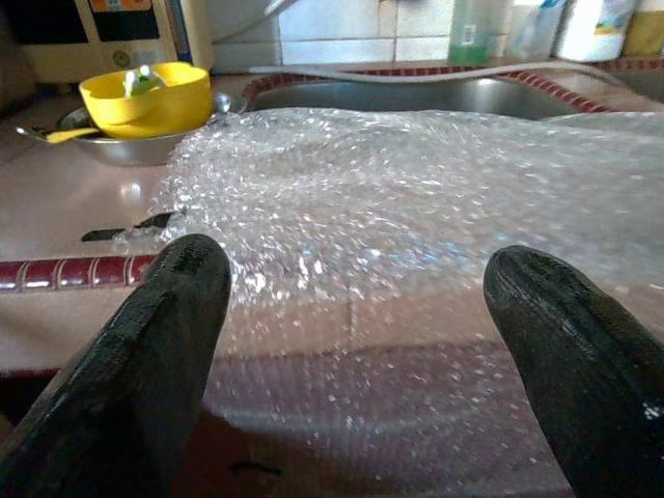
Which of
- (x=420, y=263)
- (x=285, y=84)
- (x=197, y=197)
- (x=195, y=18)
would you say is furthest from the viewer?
(x=285, y=84)

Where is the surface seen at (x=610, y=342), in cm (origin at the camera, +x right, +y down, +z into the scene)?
(4.3, 1.5, 6.5)

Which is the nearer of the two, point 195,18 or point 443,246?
point 443,246

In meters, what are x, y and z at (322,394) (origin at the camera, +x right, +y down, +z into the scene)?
(-0.009, 0.100, 0.288)

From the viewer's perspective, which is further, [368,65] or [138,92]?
[368,65]

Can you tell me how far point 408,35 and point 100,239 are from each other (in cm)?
62.1

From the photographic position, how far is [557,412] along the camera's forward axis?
2.92 inches

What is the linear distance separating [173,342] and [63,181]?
0.338 metres

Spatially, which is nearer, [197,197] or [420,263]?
[420,263]

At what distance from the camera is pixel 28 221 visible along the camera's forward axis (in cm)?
28.4

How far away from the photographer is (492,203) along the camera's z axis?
0.247 meters

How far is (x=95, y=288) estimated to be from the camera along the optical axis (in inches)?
9.34

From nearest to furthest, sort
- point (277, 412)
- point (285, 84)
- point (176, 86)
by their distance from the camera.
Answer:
point (277, 412) → point (176, 86) → point (285, 84)

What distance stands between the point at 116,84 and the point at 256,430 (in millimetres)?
340

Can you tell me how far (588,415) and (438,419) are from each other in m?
0.281

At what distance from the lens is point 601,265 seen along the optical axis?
227 millimetres

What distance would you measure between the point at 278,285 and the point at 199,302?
0.470 ft

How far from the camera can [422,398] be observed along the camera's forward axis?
30.1 cm

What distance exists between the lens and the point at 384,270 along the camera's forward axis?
224 millimetres

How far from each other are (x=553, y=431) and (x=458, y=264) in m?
0.154

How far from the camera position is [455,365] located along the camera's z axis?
0.273 m

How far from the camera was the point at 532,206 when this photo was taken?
24.4 cm

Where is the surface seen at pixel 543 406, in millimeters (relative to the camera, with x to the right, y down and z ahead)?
(39, 30, 79)
